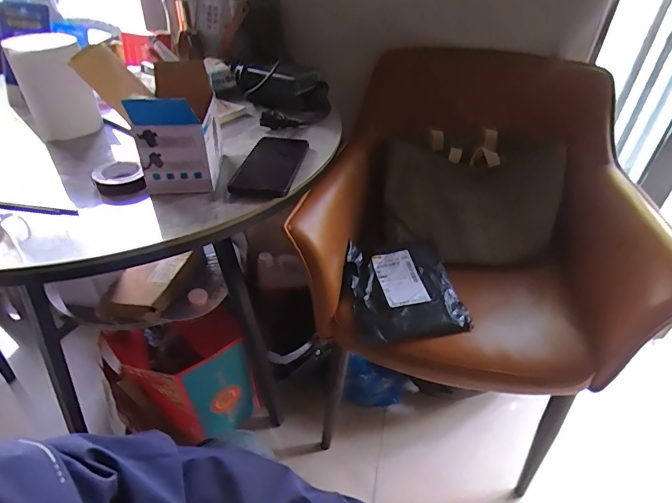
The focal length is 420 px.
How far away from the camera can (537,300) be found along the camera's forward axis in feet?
2.497

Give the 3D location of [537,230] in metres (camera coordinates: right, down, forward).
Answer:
(0.399, -0.041, 0.830)

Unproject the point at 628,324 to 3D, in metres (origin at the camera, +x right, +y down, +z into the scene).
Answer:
(0.435, 0.109, 0.622)

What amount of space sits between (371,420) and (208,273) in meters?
0.550

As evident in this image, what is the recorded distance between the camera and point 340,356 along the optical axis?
3.070 feet

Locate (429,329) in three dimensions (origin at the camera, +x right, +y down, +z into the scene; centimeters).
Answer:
(15.3, 12.8, 68.6)

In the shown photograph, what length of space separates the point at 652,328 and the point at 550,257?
22.8 cm

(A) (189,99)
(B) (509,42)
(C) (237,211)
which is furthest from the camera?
(B) (509,42)

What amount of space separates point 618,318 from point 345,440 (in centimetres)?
65.0

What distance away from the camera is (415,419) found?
104.9 centimetres

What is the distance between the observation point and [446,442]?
1005 millimetres

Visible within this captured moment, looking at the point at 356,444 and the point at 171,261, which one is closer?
the point at 171,261

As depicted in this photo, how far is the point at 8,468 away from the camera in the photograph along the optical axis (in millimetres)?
250

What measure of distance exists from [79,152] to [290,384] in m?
0.668

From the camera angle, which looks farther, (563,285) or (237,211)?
(563,285)

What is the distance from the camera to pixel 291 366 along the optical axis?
1028mm

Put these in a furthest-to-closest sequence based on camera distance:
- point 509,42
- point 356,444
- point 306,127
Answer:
point 356,444, point 509,42, point 306,127

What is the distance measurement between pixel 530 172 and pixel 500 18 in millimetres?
326

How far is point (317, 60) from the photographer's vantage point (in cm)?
75.6

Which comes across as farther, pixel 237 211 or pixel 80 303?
pixel 80 303

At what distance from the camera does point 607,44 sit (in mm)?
1348

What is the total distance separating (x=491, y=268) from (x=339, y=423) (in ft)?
1.731

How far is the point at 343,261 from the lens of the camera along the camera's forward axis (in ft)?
2.536
